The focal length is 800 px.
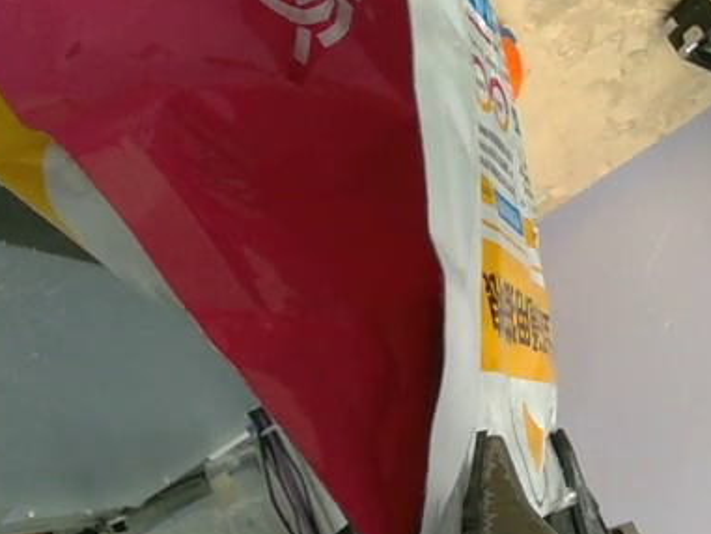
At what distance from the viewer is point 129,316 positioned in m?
0.662

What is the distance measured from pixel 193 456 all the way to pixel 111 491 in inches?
3.96

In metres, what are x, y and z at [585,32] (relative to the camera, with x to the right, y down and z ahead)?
(0.171, -0.175, 0.584)

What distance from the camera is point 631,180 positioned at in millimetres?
854

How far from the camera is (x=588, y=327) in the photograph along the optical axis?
860mm

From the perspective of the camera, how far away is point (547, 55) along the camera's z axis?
59.1 centimetres

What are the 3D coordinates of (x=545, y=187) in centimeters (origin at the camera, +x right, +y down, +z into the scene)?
(19.7, -8.2, 81.2)

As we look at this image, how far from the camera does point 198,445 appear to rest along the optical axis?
3.343ft

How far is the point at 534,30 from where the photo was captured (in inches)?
21.87

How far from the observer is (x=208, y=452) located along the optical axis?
106.0 cm

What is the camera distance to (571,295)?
0.873m

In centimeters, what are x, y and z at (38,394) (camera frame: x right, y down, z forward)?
(-25.5, 10.6, 71.3)

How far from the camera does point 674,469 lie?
2.613 feet

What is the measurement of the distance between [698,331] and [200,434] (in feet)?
1.921

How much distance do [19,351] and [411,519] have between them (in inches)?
23.62
